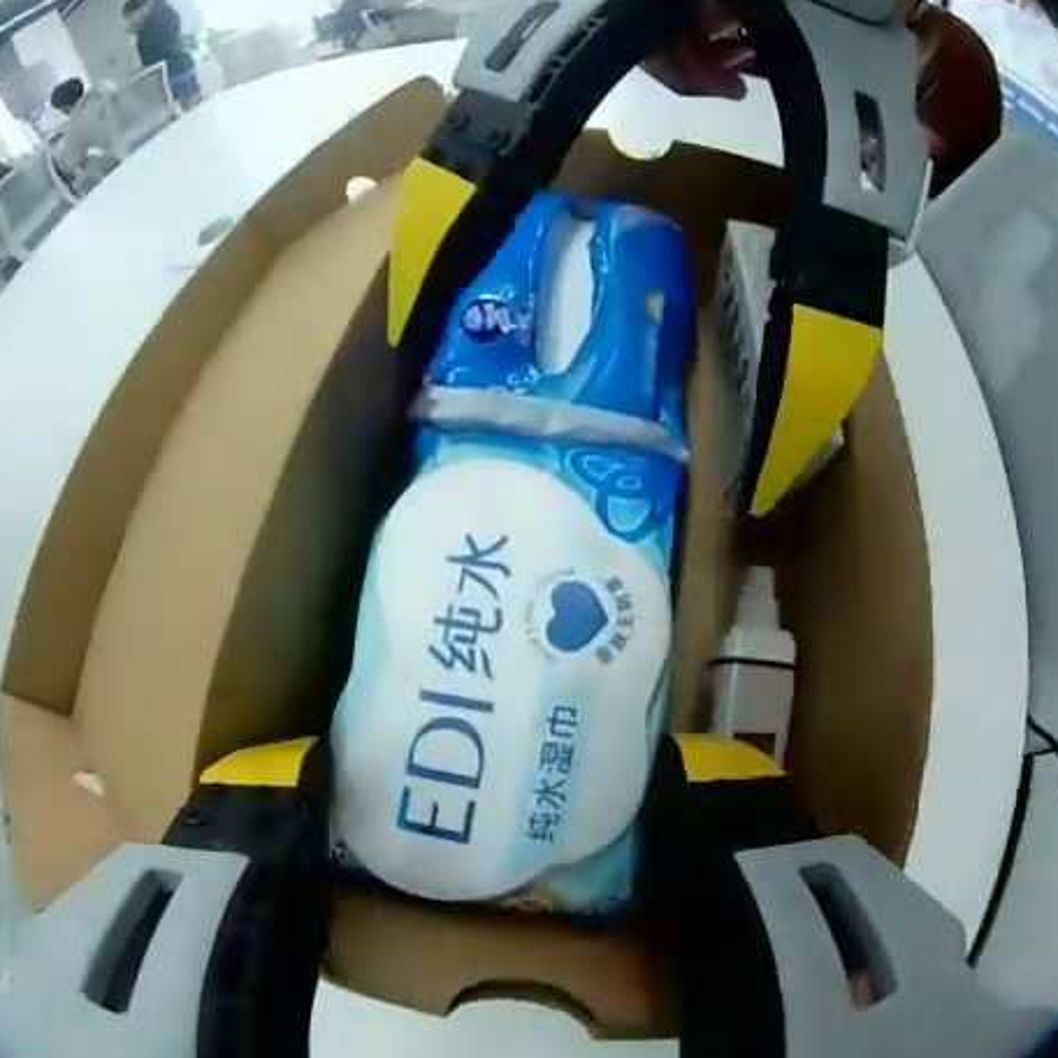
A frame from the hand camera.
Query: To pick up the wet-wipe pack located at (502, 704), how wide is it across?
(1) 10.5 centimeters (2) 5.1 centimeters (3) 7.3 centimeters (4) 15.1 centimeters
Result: 3
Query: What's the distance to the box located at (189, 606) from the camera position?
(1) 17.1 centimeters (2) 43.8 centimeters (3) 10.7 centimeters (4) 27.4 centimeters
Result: 3
